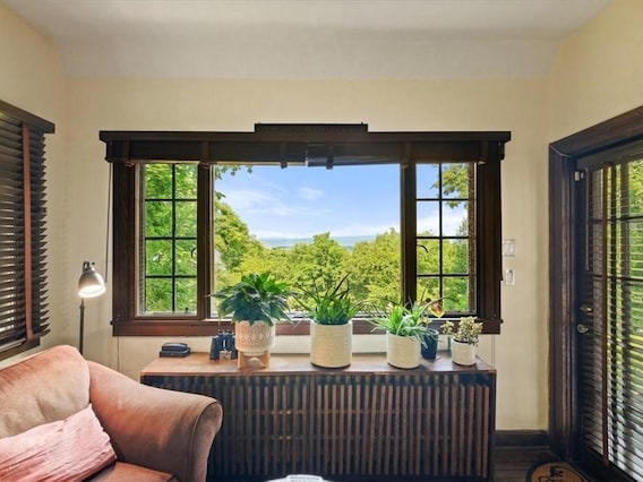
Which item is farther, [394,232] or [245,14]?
[394,232]

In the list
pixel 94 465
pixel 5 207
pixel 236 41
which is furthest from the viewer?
pixel 236 41

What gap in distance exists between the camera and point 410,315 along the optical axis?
215 centimetres

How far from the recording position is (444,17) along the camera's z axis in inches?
80.2

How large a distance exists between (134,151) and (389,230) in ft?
6.00

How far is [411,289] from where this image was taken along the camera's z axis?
243cm

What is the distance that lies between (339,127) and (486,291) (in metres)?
1.50

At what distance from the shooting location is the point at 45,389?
1.51 metres

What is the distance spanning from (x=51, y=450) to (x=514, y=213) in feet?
9.28

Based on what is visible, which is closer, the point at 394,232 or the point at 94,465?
the point at 94,465

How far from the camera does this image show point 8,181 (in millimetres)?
1834

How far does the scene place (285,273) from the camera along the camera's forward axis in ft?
8.06

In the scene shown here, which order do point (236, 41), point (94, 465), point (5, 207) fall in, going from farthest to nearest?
point (236, 41) > point (5, 207) > point (94, 465)

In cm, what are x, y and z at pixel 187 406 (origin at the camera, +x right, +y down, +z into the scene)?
(-61, 75, 155)

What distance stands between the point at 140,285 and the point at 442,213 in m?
2.16

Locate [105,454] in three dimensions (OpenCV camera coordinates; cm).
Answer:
(-94, 92, 147)

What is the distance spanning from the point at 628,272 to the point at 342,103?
6.29 feet

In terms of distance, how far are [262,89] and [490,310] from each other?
2.17 metres

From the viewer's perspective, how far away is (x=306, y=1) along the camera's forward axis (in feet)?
6.12

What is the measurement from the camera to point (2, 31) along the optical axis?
1814 mm

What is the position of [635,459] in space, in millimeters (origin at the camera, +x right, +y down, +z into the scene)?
(1636, 1144, 1887)

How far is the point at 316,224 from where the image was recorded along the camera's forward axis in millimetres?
2467

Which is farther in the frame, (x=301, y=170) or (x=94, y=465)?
(x=301, y=170)
